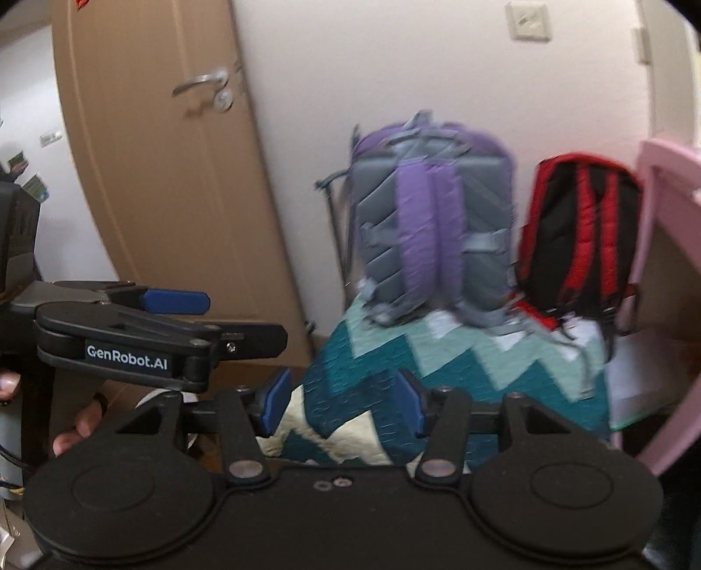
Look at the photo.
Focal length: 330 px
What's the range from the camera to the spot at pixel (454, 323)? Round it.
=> 68 centimeters.
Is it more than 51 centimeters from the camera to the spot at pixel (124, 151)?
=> Yep.
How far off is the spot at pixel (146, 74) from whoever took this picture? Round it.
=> 64 centimeters.
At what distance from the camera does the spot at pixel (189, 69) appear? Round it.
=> 62 centimeters.
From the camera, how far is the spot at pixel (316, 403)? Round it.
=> 56 centimeters.
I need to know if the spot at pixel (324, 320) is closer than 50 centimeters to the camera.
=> Nope.
